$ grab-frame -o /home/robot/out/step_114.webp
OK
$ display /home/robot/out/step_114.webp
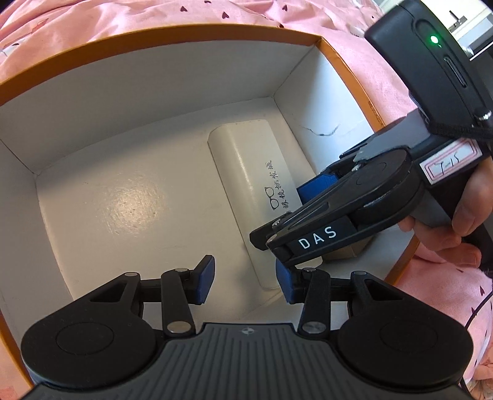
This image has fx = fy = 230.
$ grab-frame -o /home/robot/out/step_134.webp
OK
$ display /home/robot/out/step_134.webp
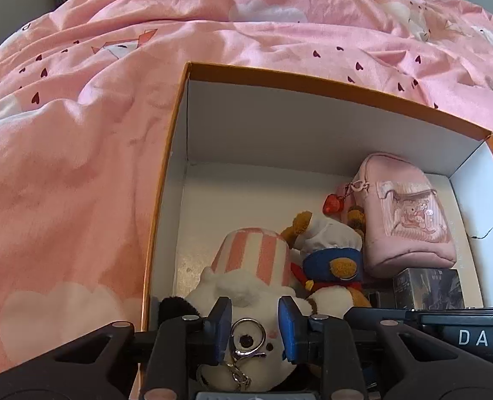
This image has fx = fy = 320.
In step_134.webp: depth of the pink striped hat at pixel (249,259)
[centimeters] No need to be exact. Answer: 19 cm.
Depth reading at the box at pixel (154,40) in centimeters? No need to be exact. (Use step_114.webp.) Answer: 11 cm.
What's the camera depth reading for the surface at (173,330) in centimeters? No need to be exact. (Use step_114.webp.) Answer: 6 cm.
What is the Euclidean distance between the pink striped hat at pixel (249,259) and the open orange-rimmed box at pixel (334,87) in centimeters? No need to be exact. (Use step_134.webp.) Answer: 15 cm.
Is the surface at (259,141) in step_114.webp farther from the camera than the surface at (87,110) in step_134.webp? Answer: No.
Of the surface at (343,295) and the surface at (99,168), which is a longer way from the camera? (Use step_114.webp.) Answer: The surface at (99,168).
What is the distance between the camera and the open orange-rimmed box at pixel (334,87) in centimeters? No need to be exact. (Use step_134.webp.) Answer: 23 cm.
